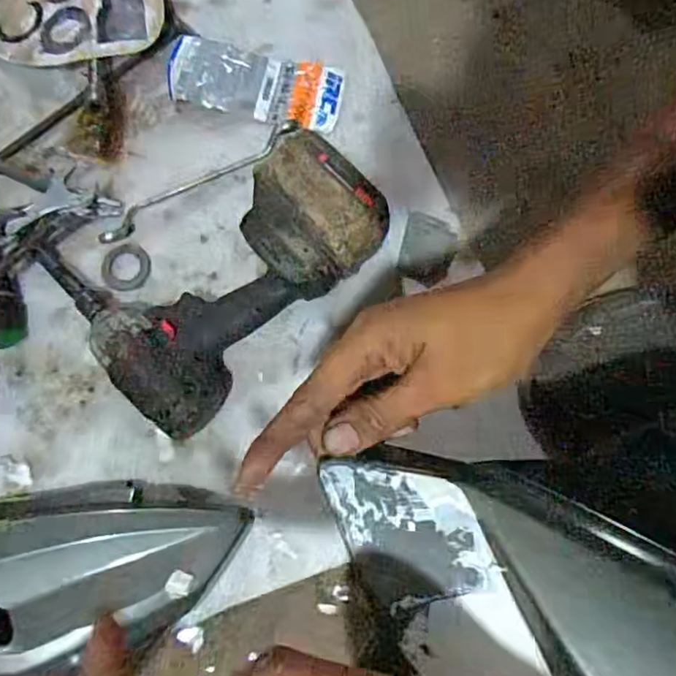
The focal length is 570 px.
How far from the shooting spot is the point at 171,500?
1.603ft

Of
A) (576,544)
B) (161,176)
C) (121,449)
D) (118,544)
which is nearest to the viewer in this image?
(576,544)

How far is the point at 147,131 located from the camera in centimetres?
56.8

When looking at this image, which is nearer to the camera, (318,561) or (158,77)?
(318,561)

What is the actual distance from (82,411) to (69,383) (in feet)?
0.095

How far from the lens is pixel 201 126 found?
0.572 meters

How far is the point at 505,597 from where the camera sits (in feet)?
0.885

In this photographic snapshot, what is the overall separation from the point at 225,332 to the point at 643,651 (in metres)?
0.353

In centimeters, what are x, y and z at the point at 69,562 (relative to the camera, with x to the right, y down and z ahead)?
(-19.8, 16.4, 43.4)

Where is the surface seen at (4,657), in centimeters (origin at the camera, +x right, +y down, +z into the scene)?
(-22.9, 21.9, 41.0)

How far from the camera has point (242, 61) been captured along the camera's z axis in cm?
58.1

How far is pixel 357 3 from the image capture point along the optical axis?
611mm

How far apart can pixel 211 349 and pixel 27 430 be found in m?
0.180

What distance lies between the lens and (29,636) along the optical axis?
415mm

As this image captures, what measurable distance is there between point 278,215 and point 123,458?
24.8 centimetres

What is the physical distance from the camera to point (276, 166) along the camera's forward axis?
0.473 m

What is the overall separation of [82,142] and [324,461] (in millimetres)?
441

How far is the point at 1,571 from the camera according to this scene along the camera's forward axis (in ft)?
1.406

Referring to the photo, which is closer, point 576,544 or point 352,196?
point 576,544

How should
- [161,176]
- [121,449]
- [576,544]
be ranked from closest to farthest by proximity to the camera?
1. [576,544]
2. [121,449]
3. [161,176]

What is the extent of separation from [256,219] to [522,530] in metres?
0.315

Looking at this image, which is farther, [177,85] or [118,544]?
[177,85]

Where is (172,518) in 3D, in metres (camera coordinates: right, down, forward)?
(-0.128, 0.140, 0.455)
